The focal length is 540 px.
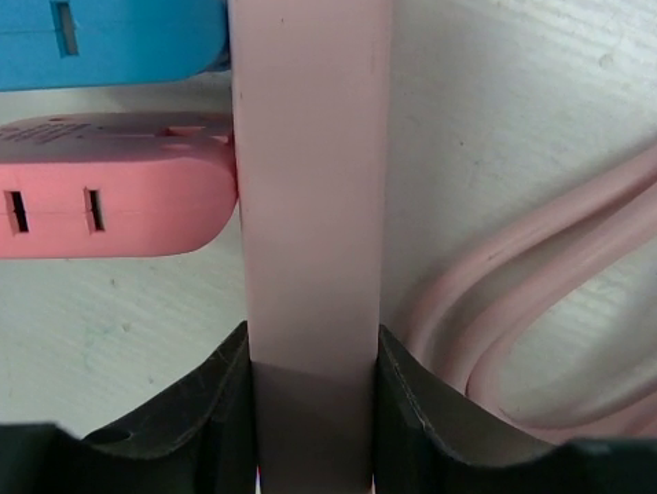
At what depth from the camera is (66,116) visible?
139mm

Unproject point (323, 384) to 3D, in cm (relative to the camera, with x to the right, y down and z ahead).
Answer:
(-0.1, 2.9, 11.3)

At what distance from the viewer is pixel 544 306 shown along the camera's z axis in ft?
0.47

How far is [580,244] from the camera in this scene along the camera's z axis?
0.448ft

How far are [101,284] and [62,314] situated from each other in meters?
0.02

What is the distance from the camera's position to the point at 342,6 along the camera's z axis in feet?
0.29

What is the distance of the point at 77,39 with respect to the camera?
0.08m

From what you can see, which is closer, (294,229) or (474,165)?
(294,229)

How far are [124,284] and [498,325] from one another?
0.12m

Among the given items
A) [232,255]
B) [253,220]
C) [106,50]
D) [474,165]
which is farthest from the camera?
[232,255]

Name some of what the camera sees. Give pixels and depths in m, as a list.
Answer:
- pink plug (77, 187): 0.086 m
- strip (311, 139): 0.095 m
- blue plug (43, 26): 0.078 m

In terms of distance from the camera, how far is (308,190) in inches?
3.86

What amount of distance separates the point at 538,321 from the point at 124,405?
141 mm

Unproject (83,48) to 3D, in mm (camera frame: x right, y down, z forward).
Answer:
(-36, -29, 79)

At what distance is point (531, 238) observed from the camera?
0.455ft

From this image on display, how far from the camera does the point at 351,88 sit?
9.3cm
